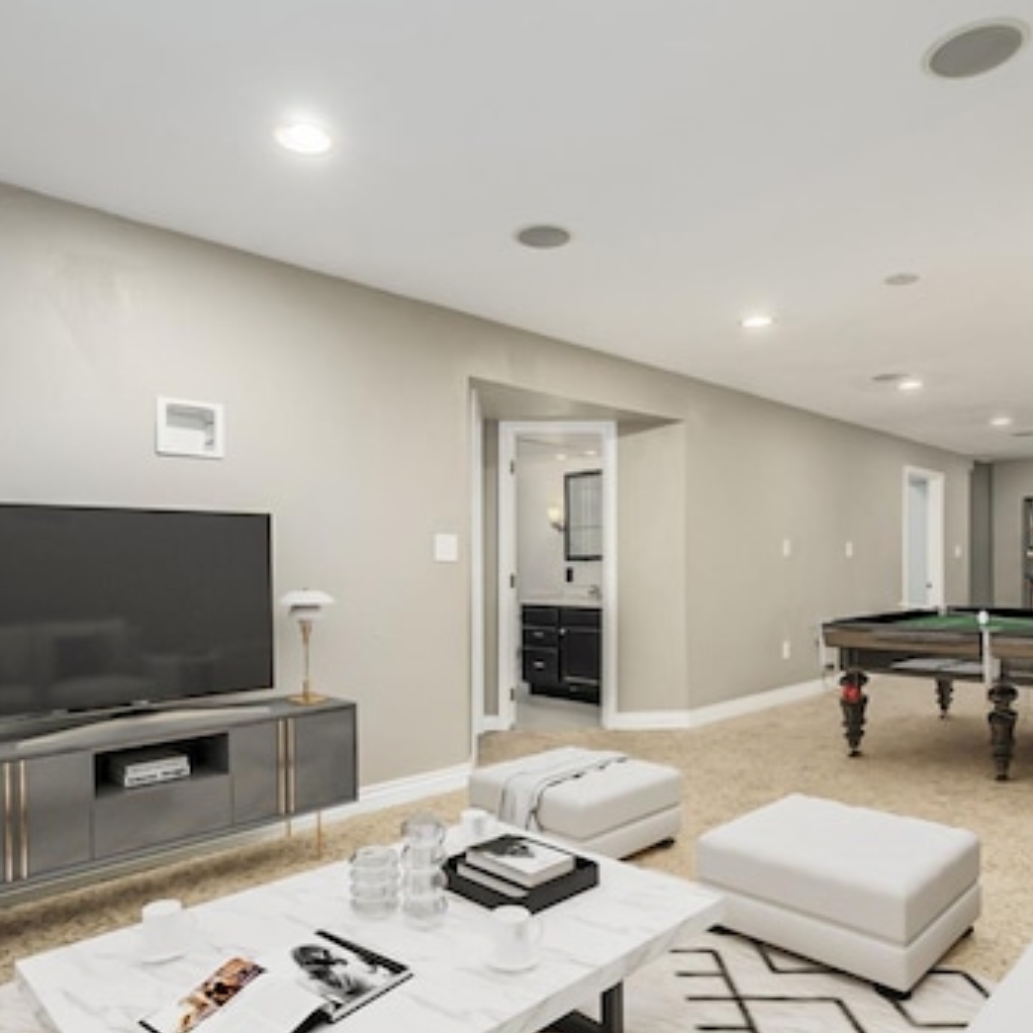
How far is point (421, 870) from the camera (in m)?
1.967
